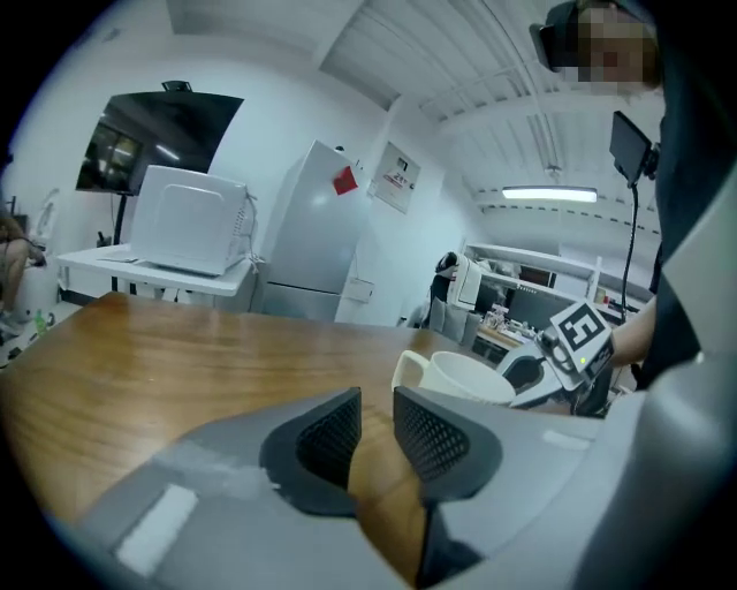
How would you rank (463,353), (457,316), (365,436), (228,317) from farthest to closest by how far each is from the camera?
(457,316), (463,353), (228,317), (365,436)

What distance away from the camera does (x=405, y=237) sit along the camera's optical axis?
1816mm

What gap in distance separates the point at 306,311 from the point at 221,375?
3.171 ft

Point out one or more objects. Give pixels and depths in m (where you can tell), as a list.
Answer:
- dark screen (154, 144)
- white microwave (190, 219)
- white fridge (311, 231): 0.936 m
- white side table (124, 266)

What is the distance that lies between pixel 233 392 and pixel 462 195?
3.201 m

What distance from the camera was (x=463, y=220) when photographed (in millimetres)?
2473

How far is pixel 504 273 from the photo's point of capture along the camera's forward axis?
277.1 centimetres

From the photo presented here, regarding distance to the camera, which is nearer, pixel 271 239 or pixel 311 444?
pixel 311 444

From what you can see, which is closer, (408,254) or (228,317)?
(228,317)

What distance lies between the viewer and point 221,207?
32.2 centimetres

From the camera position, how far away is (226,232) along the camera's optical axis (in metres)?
0.353

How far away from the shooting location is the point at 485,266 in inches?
93.20

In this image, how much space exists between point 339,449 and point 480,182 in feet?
11.276

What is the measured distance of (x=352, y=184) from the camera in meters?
0.984

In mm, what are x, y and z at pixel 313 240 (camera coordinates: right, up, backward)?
(-346, 348, -964)

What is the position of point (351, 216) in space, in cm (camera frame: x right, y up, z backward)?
(-13.5, 54.1, -105.9)

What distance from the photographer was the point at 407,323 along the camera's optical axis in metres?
2.315

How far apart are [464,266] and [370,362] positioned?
1.240 meters
